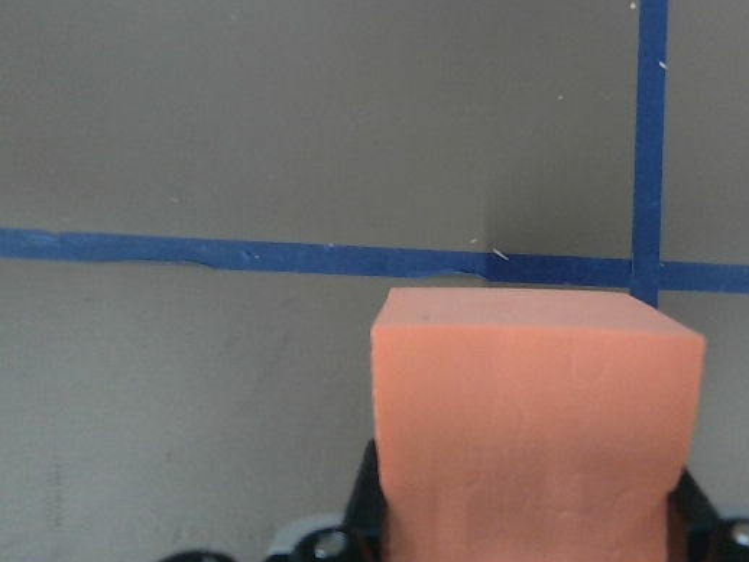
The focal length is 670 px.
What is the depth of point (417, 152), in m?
0.225
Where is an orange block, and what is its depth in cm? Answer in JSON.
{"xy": [538, 409], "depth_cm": 12.7}
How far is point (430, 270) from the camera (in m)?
0.225
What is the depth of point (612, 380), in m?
0.126
